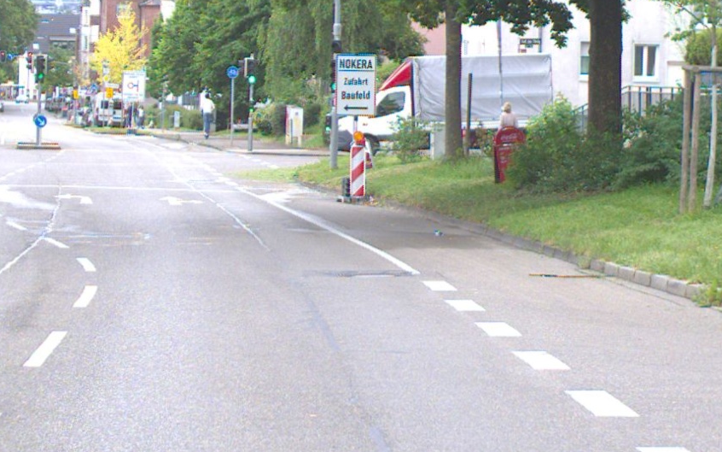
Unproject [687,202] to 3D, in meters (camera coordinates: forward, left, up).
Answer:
(38.56, -4.30, 0.31)

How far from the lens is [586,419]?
1558 cm

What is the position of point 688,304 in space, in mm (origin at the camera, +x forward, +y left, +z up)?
(24779, -2770, -663)

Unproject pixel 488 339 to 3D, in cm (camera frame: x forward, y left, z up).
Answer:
(2130, -93, -82)

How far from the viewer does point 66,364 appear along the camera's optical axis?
740 inches

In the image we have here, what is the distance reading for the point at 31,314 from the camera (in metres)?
23.3

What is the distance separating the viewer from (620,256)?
31.6 m

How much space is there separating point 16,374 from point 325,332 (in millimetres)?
4120

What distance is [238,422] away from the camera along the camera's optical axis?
50.5 feet

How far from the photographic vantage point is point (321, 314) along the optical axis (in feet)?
78.2

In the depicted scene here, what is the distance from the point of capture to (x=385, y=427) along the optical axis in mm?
15197

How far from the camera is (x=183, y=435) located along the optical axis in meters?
14.9

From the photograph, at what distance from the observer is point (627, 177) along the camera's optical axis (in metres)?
45.1

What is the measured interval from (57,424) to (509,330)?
7.48m
